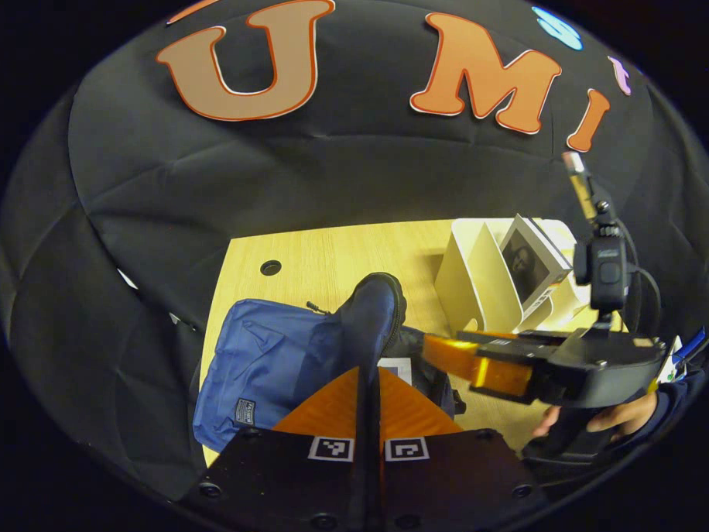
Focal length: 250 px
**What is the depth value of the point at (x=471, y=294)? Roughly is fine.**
16 in

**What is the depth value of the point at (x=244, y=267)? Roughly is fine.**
25 in

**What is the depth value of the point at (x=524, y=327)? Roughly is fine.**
18 in

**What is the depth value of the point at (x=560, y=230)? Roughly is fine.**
18 in

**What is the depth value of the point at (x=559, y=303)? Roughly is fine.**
16 in

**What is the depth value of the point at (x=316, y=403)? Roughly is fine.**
4 in

